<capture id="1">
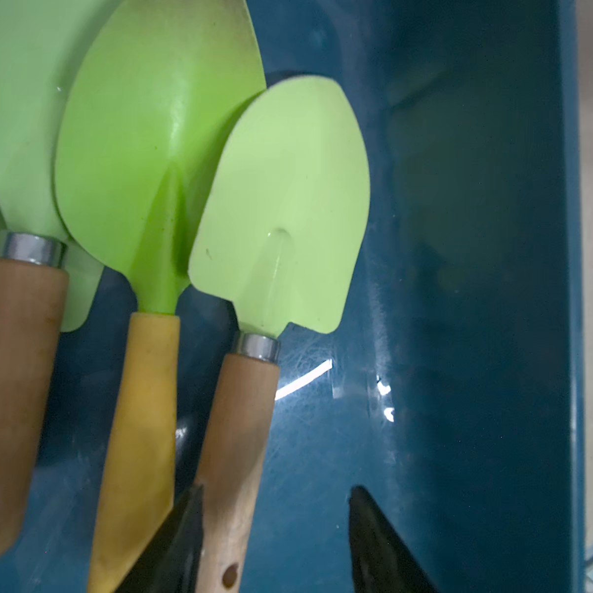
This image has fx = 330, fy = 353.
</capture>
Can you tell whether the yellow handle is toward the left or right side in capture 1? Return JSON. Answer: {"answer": "left"}
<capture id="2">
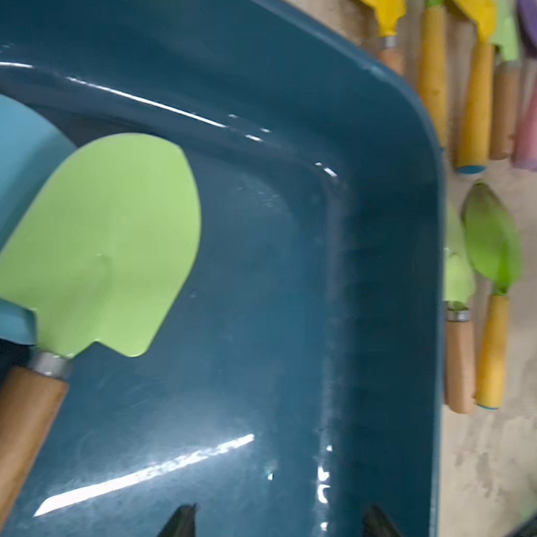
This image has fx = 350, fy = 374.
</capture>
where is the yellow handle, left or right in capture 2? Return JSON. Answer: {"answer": "right"}
